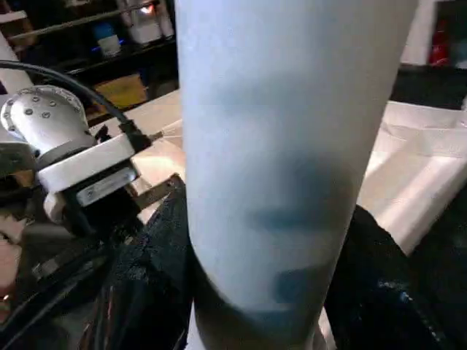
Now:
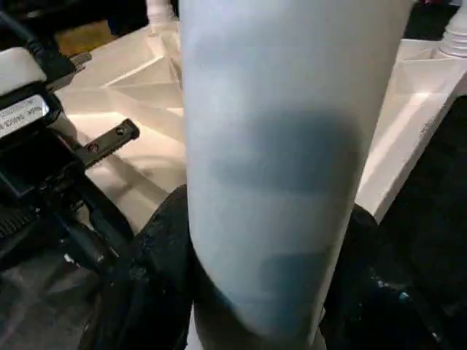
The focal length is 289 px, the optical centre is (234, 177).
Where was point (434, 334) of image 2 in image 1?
on the gripper
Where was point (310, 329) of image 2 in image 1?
on the gripper
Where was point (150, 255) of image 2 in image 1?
on the gripper
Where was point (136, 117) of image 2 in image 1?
[165, 172]
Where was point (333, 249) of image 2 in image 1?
on the gripper
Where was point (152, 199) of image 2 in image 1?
hidden
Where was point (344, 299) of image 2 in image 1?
on the gripper
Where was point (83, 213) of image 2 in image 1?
hidden
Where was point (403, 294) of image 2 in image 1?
on the gripper
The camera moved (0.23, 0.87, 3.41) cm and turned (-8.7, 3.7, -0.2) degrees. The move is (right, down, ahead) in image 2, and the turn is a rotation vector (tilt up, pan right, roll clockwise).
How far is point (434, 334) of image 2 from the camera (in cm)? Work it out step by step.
Same point in image 1: it moves with the camera, so can't triangulate
Estimated depth ≈ 5.2 cm
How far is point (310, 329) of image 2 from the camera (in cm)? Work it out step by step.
Same point in image 1: it moves with the camera, so can't triangulate
Estimated depth ≈ 7.4 cm
